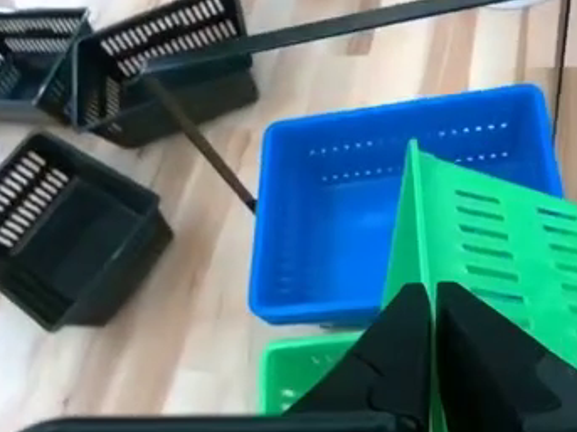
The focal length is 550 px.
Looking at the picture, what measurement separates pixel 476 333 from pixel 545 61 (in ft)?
1.345

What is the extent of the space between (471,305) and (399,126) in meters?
0.232

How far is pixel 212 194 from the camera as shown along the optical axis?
0.467 meters

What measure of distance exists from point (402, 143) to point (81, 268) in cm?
29.6

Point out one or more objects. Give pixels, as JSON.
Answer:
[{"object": "green basket", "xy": [534, 284]}]

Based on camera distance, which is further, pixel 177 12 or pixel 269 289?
pixel 177 12

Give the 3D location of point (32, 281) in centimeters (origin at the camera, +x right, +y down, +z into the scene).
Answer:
(-19.9, 5.2, 46.8)

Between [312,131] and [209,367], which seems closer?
[312,131]

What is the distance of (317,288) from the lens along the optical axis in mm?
324

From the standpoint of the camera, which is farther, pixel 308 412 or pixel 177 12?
pixel 177 12

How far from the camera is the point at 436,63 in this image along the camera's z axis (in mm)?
451

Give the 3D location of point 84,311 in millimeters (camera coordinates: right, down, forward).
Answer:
(-138, 66, 403)

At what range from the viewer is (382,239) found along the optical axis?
32.8 centimetres

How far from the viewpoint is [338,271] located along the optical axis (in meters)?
0.328

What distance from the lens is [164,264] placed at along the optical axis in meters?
0.451

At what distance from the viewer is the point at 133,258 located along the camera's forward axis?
419mm

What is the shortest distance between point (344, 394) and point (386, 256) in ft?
0.870

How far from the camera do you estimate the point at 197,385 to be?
0.395 m
